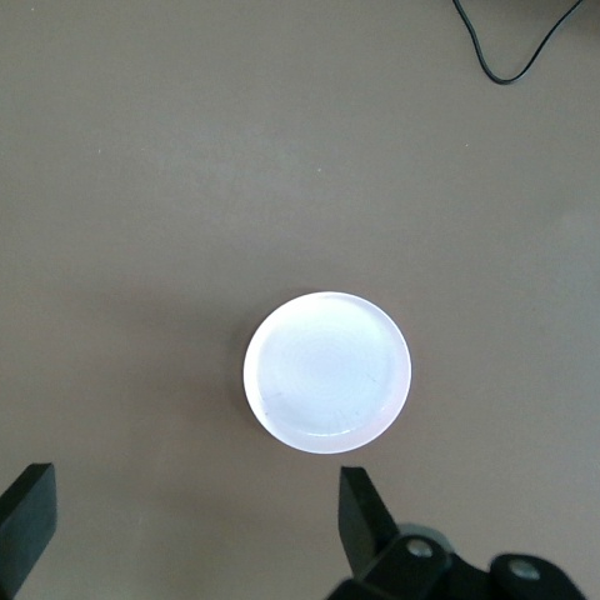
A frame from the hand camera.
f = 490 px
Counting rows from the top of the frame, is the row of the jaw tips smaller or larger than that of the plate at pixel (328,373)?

larger

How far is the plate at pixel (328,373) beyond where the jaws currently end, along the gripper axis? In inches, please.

15.0

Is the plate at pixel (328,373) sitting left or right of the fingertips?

right

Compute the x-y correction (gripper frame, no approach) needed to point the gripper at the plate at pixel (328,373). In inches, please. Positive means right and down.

[4.8, 2.6]

